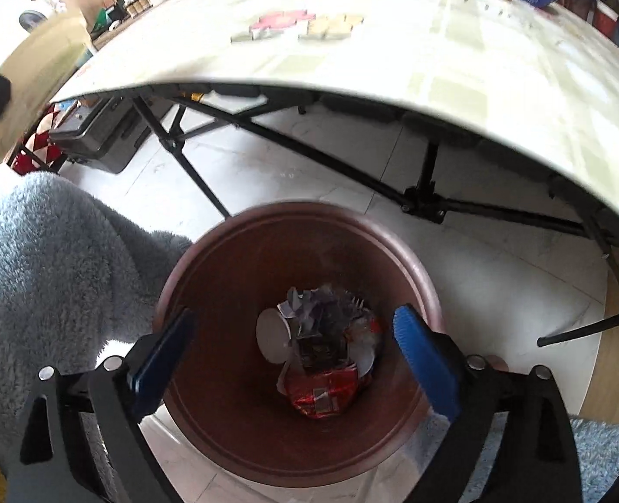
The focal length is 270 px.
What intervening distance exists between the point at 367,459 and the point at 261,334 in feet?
0.894

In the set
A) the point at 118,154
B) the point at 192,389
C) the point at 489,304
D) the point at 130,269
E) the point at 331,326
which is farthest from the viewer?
the point at 118,154

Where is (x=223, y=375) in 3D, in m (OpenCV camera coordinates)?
(-0.105, 0.156, 0.297)

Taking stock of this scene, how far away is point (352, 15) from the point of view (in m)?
0.110

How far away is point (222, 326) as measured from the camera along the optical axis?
326 millimetres

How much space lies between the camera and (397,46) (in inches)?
3.56

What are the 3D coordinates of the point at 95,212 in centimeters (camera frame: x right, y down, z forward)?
(-23.0, -3.8, 21.8)

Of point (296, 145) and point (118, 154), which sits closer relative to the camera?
point (296, 145)

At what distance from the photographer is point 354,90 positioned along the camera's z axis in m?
0.081

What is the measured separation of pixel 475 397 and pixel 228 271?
27.4 cm

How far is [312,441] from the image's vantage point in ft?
0.777

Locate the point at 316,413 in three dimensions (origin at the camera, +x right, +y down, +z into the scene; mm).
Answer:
(12, 215, 308)

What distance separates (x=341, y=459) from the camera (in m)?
0.170

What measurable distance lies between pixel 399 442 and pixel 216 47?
0.298 m

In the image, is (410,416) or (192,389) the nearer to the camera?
(410,416)

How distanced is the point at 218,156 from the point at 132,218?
0.359m

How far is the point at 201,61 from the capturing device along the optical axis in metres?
0.116

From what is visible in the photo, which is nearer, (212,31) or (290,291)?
(212,31)

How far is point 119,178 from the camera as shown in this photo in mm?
841

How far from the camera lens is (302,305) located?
13.55 inches

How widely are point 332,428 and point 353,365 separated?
93mm

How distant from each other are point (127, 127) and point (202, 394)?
1.033 meters

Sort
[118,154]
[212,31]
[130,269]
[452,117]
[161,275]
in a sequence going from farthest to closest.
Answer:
[118,154] → [161,275] → [130,269] → [212,31] → [452,117]
